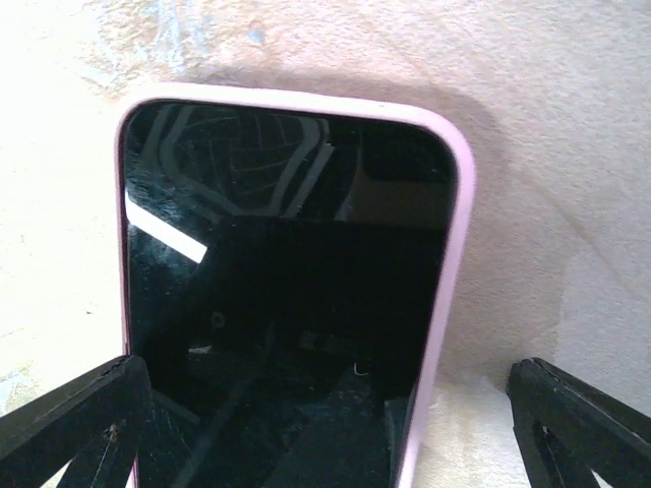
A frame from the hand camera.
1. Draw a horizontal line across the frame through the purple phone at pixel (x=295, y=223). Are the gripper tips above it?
no
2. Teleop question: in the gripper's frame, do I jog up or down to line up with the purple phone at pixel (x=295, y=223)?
up
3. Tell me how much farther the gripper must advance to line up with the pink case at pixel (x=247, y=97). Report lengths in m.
0.015 m
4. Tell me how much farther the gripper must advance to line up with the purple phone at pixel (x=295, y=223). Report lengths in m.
0.008 m
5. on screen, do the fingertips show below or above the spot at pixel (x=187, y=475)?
above
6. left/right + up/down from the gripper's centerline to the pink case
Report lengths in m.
0.017 m to the left, 0.063 m up
